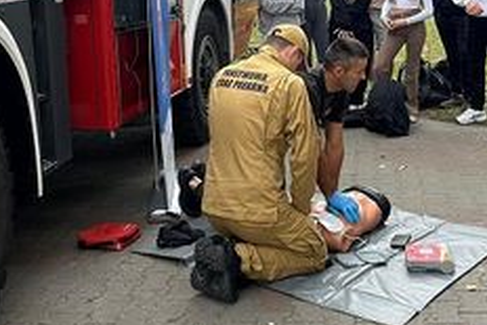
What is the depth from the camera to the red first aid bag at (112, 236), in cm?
485.5
